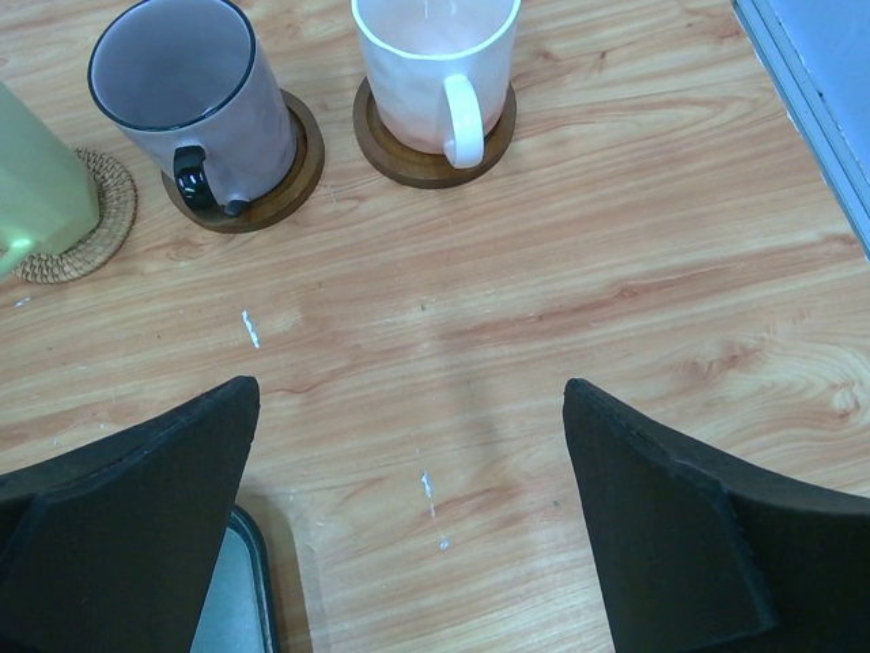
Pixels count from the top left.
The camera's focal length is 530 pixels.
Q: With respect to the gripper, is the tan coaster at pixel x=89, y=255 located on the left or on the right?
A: left
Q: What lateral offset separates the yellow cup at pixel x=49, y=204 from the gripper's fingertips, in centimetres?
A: left by 21.0 centimetres
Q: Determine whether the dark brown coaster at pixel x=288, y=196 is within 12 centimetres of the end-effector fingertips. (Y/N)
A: N
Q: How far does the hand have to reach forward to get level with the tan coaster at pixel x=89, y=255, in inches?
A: about 6.8 inches
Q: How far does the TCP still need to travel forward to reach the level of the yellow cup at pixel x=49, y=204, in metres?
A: about 0.161 metres
